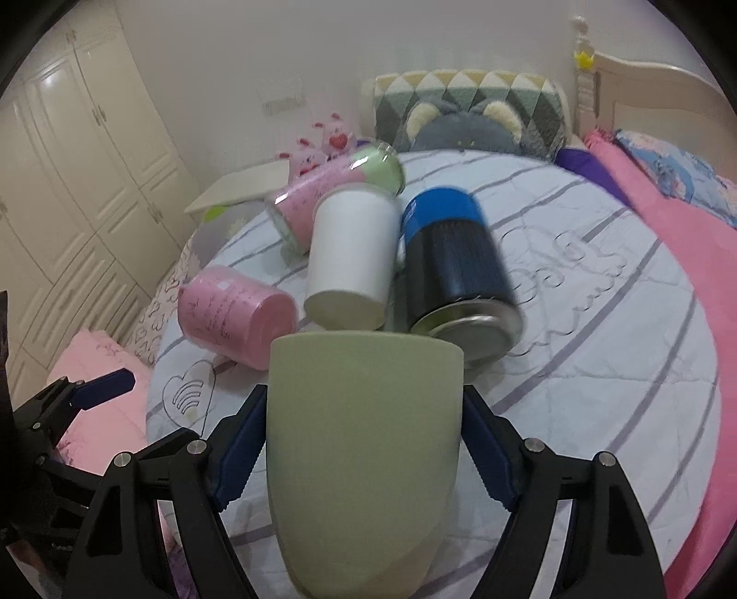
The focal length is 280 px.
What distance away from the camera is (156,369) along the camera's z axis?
0.22 metres

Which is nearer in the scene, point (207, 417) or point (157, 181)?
point (207, 417)

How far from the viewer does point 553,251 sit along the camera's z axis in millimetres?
195

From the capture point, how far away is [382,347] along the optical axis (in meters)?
0.09

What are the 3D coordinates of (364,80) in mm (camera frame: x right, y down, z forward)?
(6, -941, 849)

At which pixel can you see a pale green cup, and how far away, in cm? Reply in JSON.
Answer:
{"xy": [364, 456], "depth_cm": 7.7}

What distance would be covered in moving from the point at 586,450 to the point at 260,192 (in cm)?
123.2

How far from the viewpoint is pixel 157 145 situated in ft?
3.95

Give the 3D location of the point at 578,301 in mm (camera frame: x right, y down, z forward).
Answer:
(156, -11, 162)

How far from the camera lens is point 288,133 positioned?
1160mm

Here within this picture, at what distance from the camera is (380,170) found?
24.5 centimetres

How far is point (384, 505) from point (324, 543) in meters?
0.03

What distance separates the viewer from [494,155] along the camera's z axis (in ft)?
1.05

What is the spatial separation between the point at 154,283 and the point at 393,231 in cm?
184.9

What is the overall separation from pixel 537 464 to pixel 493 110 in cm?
90.4

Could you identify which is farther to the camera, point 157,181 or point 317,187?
point 157,181

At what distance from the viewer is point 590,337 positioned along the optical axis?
5.68 inches

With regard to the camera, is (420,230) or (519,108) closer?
(420,230)
